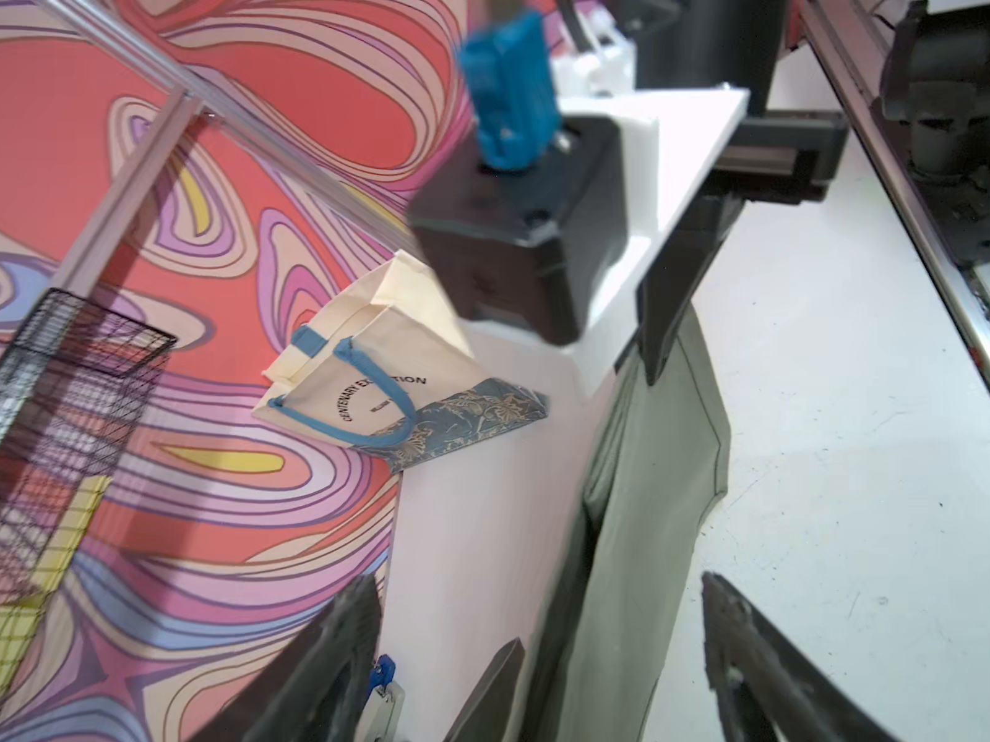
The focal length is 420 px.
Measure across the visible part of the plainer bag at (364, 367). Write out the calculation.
Real size ~ 26.5 cm
Endpoints: (317, 313), (440, 454)
Size in the image = sqrt((440 - 317)**2 + (454 - 313)**2) = 187 px
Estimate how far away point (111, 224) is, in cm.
50.0
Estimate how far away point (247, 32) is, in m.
0.57
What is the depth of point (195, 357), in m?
0.56
